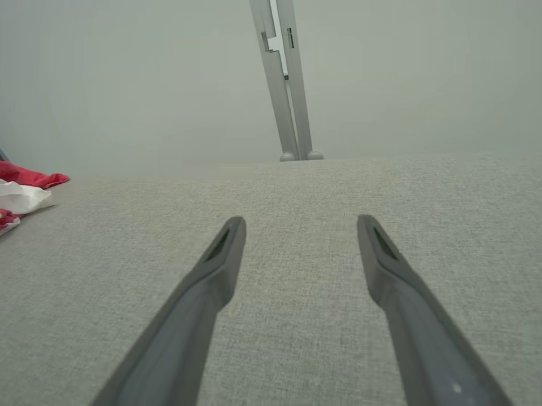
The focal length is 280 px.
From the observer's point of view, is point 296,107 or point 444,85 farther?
point 296,107

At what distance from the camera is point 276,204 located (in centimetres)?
26.9

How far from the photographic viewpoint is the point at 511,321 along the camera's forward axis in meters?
0.134

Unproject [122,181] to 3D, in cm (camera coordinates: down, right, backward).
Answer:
(-3.1, -21.4, -41.7)

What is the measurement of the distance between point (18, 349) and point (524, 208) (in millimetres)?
381

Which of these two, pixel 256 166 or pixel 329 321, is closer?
pixel 329 321

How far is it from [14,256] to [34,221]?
0.260 ft

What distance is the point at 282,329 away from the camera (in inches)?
6.34

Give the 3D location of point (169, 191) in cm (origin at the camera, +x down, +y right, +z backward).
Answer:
(-1.4, -12.3, -34.7)

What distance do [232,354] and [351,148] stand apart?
0.571 meters

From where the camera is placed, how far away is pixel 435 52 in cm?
48.7

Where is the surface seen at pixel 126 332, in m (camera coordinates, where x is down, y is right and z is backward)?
(0.083, -0.093, -0.184)

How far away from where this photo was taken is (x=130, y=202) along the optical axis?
343 millimetres

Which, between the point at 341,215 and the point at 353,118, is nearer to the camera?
the point at 341,215

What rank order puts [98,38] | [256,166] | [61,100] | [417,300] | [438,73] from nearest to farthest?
[417,300], [256,166], [438,73], [98,38], [61,100]

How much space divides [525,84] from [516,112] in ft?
0.173

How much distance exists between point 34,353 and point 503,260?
1.023 feet

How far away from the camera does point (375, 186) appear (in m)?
0.266

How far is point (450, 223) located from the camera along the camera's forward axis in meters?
0.201

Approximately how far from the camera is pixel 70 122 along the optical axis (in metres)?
0.826

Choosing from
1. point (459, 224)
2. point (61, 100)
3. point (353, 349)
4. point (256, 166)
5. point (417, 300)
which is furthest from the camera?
point (61, 100)

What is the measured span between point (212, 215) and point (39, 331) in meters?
0.153

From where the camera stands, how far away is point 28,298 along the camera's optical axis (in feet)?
0.774
